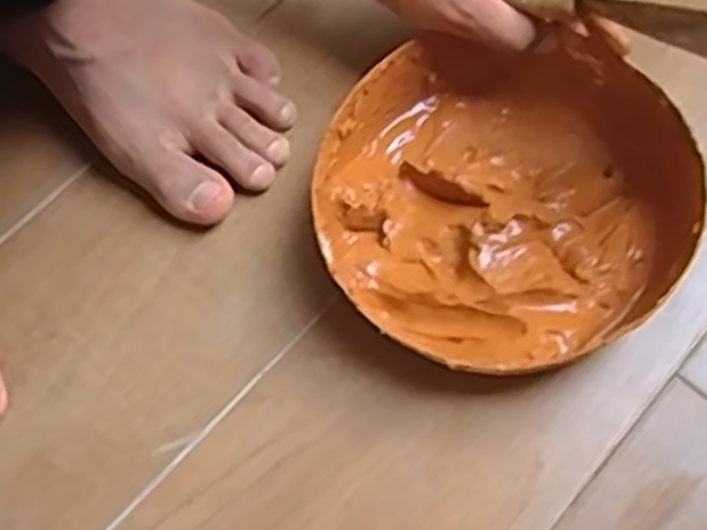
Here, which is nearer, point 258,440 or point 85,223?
point 258,440

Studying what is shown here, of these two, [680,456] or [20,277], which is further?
[20,277]

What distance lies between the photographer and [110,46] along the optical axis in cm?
46.7

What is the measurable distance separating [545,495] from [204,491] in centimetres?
15.7

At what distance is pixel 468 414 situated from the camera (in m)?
0.427

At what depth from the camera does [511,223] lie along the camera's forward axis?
441 mm

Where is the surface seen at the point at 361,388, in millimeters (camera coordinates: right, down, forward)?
(4, 60, 436)

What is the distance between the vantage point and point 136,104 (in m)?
0.467

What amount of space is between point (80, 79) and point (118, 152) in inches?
1.55

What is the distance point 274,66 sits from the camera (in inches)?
19.64

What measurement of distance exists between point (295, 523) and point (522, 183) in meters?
0.201

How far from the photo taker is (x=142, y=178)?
0.465 metres

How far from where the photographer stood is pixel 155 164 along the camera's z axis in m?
0.462

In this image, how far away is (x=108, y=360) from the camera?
0.452 metres

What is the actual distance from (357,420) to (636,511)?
0.447ft

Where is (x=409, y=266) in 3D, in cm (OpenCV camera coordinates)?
(2.8, 0.1, 44.5)

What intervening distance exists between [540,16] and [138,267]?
0.239 m

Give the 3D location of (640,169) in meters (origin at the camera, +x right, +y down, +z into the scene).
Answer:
(0.146, -0.049, 0.449)

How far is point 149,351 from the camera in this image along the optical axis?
45.2 cm

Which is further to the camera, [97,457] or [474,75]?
[474,75]

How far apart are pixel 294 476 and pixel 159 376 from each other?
0.084 meters
